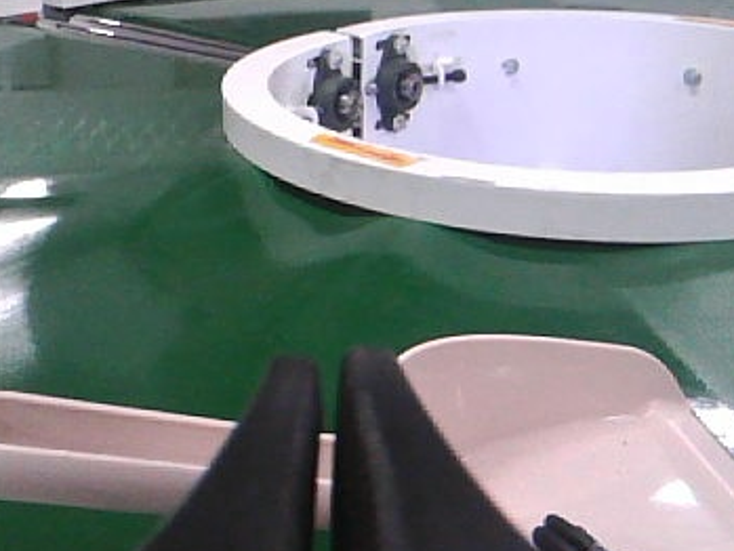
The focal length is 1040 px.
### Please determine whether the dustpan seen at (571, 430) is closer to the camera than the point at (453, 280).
Yes

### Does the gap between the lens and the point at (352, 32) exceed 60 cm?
Yes

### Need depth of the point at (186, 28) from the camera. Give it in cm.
Approximately 127.0 cm

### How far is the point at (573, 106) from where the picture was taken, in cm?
Approximately 116.5 cm

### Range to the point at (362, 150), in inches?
Approximately 26.6 in

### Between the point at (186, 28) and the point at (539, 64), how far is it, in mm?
Approximately 441 mm

